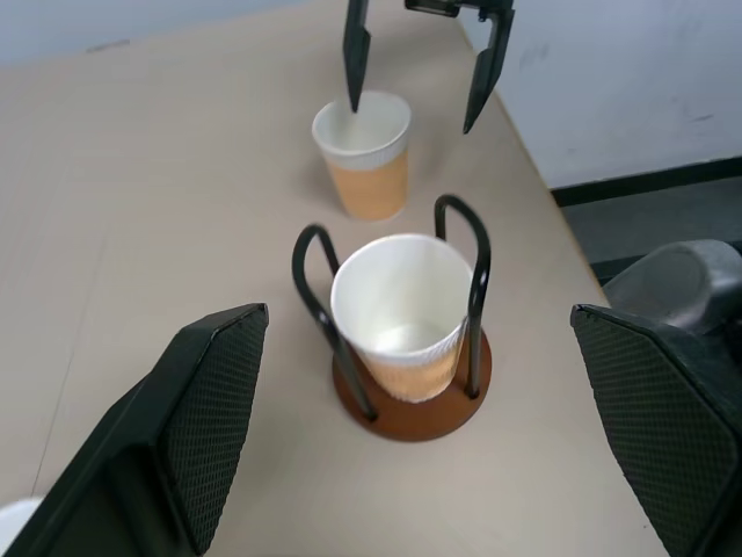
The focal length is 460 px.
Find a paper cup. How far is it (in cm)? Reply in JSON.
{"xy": [366, 185], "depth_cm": 33.8}
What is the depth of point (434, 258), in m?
0.251
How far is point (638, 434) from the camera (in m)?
0.079
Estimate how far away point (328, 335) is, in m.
0.204
